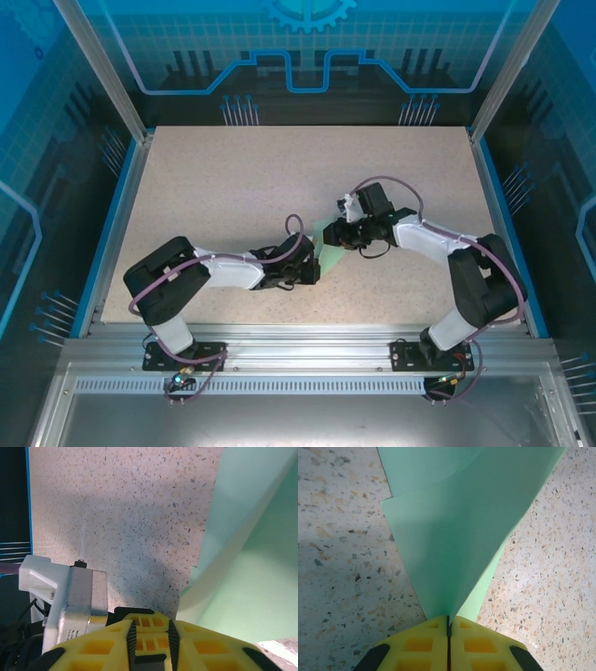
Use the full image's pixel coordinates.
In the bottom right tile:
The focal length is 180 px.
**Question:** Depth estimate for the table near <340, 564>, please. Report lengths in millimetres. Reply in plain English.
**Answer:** From where the picture was taken, the table near <340, 564> is about 74 mm away.

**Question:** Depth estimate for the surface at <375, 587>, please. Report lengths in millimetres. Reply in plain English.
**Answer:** From where the picture was taken, the surface at <375, 587> is about 80 mm away.

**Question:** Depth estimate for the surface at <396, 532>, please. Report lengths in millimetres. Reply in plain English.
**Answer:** From where the picture was taken, the surface at <396, 532> is about 84 mm away.

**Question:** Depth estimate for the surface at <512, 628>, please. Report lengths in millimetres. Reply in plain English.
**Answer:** From where the picture was taken, the surface at <512, 628> is about 120 mm away.

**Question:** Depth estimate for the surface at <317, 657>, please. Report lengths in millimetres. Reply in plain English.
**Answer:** From where the picture was taken, the surface at <317, 657> is about 71 mm away.

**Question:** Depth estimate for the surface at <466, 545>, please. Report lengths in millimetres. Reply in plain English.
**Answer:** From where the picture was taken, the surface at <466, 545> is about 100 mm away.

